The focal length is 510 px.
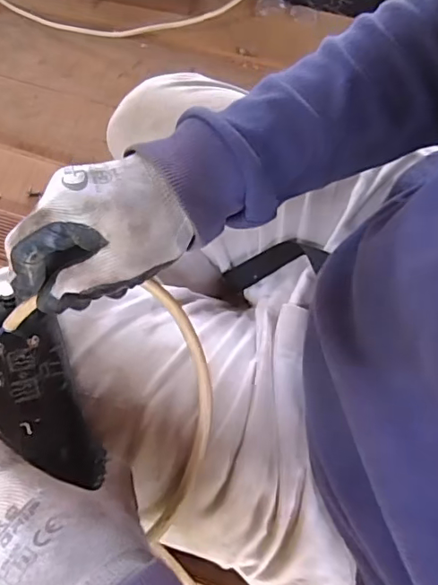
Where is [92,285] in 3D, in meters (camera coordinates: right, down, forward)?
(-0.075, -0.005, 0.296)

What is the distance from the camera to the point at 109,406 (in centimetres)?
35.7

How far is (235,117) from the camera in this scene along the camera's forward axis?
313mm

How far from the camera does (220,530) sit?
38.3cm

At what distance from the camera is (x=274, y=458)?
38.9 cm

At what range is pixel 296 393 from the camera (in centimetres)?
41.2

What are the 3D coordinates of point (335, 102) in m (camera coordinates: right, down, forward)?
(0.071, -0.120, 0.325)

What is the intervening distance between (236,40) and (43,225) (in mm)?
852

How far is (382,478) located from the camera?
0.288m

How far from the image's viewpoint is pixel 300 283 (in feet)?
1.489

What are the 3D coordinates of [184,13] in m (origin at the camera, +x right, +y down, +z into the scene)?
(-0.068, -0.580, 0.993)

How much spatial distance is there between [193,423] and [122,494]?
0.079 metres

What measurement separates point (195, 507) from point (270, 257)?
0.735 ft

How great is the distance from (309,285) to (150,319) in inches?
5.50

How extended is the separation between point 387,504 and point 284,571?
15.3cm

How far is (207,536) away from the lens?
0.387m

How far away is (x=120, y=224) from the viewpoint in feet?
0.921

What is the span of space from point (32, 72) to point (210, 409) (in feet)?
2.603
